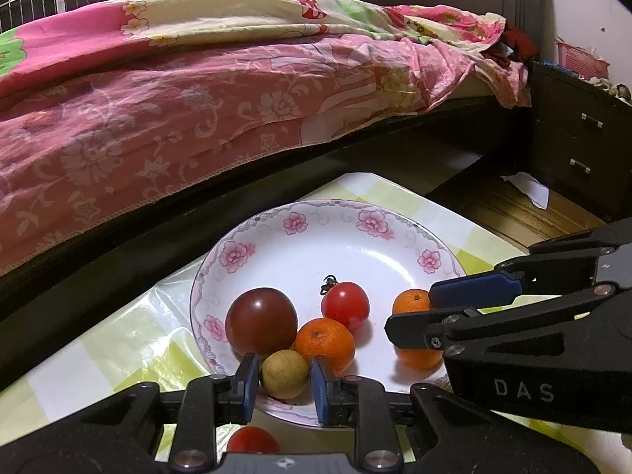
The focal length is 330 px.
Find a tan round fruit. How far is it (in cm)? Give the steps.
Location: (283, 370)
Edge pixels: (285, 350), (285, 399)
Span in the image = 399 - 350 = 49 px
Real span: about 2.6 cm
Distance from the camera = focal length * real span / span in the image = 330 * 2.6 / 49 = 17.5 cm
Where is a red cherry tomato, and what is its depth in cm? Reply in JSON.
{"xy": [249, 439], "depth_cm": 15.0}
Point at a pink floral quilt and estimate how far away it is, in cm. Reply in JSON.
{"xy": [89, 114], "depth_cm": 17.4}
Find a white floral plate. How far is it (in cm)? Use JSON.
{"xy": [288, 248], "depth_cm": 25.8}
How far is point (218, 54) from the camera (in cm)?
22.6
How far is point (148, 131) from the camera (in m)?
0.202
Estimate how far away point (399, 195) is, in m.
0.317
